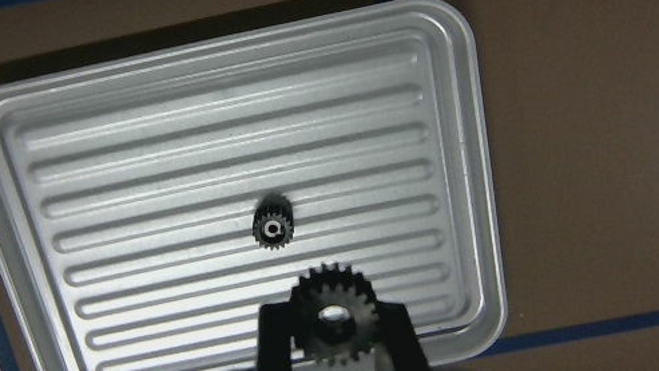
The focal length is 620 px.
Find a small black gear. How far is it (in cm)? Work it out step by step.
Position in the image: (332, 300)
Endpoints: (329, 266), (340, 362)
Apparent size = √((340 − 329)² + (362 − 266)²) = 97 px
True size ≈ 2.3 cm
Distance = focal length × true size / apparent size = 620 × 2.3 / 97 = 14.7 cm
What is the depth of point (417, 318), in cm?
38.0
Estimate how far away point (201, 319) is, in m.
0.376
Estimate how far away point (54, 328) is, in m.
0.372
